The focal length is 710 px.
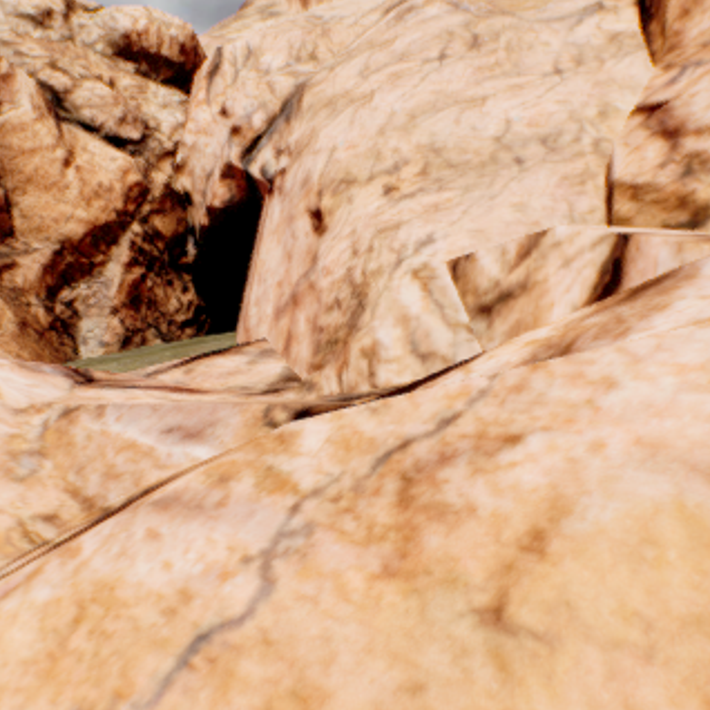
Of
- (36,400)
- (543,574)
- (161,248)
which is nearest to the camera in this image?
(543,574)

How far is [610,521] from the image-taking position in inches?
160

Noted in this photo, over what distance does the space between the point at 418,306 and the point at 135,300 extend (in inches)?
529

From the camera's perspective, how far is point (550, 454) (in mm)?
4731

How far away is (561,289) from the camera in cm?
809

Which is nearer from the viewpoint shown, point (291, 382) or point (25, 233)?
point (291, 382)

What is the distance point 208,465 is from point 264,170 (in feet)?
36.5

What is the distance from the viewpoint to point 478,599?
4123mm

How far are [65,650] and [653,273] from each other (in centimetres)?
622

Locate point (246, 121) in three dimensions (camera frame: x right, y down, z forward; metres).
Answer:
(-2.68, -5.72, 17.70)

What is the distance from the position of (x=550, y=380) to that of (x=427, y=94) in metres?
9.90

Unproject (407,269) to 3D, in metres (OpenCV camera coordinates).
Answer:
(0.72, -1.18, 9.96)

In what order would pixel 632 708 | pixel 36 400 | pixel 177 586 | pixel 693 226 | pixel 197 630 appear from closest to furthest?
pixel 632 708 < pixel 197 630 < pixel 177 586 < pixel 693 226 < pixel 36 400

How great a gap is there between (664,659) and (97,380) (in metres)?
11.3

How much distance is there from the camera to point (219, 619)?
15.8 feet

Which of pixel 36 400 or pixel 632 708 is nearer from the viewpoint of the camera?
pixel 632 708

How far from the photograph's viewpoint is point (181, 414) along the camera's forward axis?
9.28 m

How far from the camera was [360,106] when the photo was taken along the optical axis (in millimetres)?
14133

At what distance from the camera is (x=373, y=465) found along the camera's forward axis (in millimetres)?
5637

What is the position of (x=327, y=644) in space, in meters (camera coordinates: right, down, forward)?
(-0.17, 1.78, 4.32)

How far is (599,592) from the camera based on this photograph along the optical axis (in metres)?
3.83

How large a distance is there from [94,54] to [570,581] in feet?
74.9

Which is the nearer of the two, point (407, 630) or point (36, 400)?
point (407, 630)
